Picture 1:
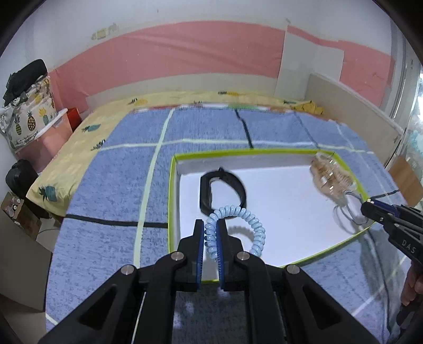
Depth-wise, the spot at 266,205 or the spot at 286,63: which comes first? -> spot at 266,205
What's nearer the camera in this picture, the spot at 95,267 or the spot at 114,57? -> spot at 95,267
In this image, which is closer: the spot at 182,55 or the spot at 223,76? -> spot at 182,55
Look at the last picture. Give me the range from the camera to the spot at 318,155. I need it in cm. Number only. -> 21.4
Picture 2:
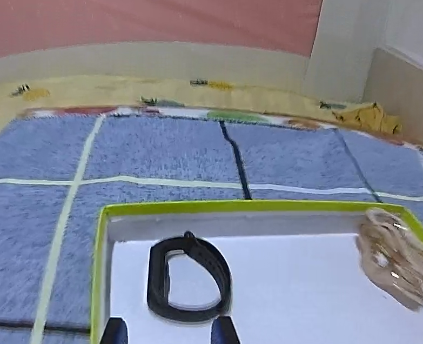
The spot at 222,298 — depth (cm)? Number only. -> 19.5
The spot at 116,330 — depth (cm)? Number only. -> 9.7
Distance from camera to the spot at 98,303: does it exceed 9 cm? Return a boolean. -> True
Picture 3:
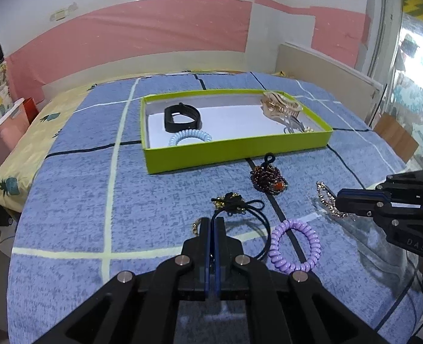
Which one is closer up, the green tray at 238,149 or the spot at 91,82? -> green tray at 238,149
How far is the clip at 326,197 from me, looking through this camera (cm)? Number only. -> 16.3
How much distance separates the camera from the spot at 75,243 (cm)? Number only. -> 12.7
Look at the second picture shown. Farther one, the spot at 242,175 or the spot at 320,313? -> spot at 242,175
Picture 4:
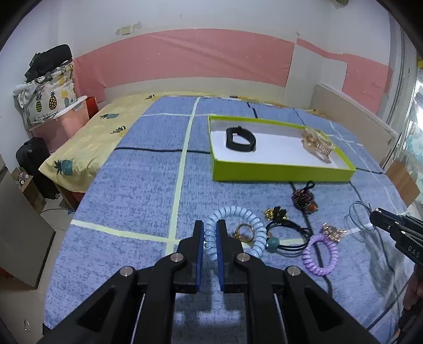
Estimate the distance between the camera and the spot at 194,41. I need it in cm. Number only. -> 103.6
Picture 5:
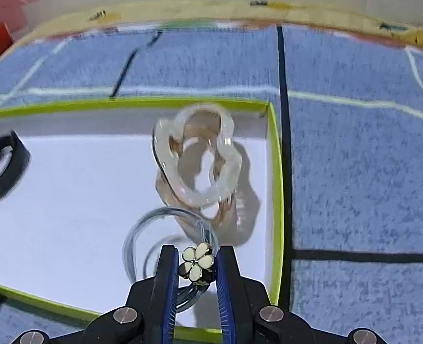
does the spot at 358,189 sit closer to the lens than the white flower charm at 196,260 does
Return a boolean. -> False
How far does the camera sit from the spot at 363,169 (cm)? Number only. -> 20.2
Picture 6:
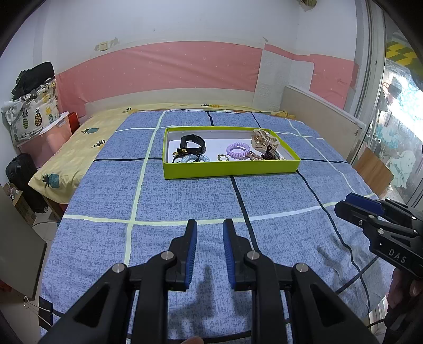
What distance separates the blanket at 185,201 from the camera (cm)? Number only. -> 24.1
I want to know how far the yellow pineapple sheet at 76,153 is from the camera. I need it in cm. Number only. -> 75.0
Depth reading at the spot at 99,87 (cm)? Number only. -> 111.6
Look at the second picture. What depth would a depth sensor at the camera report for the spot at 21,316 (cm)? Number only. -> 17.0
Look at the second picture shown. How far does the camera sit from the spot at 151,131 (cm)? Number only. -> 39.3
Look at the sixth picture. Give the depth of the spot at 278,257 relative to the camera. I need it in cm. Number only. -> 17.9
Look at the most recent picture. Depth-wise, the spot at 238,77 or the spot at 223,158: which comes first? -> spot at 223,158
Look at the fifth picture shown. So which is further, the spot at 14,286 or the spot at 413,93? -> spot at 413,93
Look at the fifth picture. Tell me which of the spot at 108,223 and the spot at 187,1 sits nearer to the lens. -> spot at 108,223
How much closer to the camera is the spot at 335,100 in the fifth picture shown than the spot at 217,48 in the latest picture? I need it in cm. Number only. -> 79.8
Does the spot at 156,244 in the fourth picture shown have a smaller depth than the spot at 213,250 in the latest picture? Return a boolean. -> True
